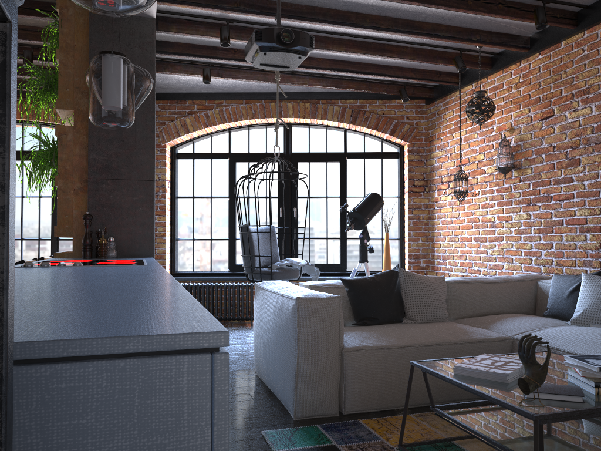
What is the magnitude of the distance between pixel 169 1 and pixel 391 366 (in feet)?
9.31

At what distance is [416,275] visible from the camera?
3.57 m

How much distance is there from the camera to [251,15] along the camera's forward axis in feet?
12.6

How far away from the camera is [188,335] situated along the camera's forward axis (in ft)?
1.82

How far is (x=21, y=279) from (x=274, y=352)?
180 centimetres

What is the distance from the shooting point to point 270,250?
4971 millimetres

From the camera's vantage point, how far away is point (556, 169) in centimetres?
432

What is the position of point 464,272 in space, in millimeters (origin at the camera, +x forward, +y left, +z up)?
(5512, -1737, -458)

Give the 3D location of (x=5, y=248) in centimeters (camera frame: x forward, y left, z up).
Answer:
(32, 18, -1)

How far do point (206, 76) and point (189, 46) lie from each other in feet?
1.62

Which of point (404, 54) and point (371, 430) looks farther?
point (404, 54)

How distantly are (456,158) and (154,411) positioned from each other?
5531 mm

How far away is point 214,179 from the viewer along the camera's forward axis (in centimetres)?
4371

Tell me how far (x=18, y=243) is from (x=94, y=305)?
142 feet

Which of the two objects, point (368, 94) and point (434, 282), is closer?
point (434, 282)

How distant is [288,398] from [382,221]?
396 centimetres

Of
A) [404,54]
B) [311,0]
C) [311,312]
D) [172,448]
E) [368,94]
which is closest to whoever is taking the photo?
[172,448]

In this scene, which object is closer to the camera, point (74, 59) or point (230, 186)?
point (74, 59)

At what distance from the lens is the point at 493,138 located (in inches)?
200

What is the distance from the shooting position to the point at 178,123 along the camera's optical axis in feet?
20.3

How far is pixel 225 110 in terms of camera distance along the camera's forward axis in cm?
620

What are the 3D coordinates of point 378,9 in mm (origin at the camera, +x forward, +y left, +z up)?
(4004, -598, 1690)

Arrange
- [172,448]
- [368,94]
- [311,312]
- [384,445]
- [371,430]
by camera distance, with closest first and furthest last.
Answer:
[172,448] → [384,445] → [371,430] → [311,312] → [368,94]
